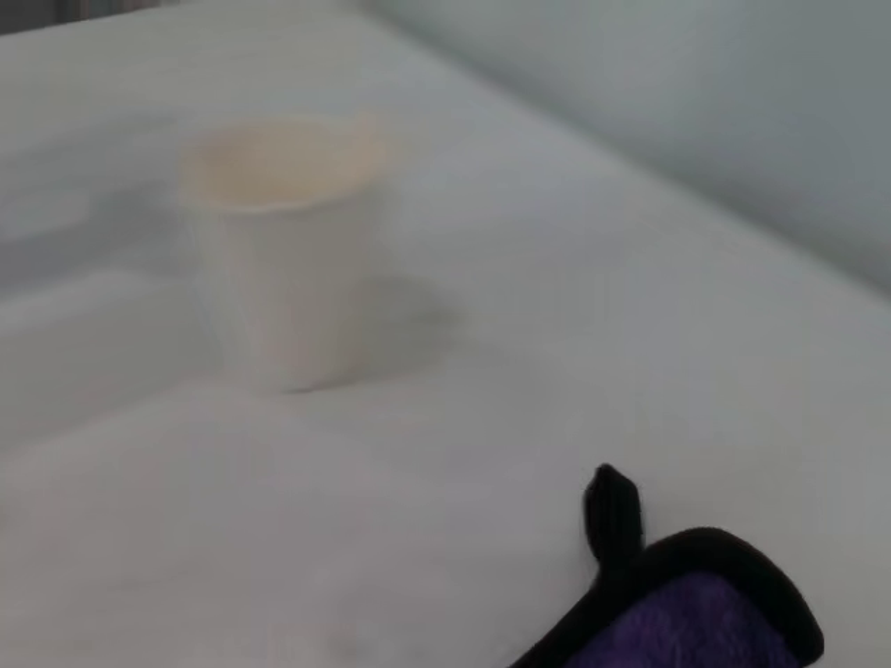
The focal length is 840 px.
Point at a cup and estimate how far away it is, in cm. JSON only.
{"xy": [287, 244], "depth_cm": 25.5}
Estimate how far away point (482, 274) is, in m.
0.37
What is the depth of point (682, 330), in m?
0.35
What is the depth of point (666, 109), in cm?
45.1
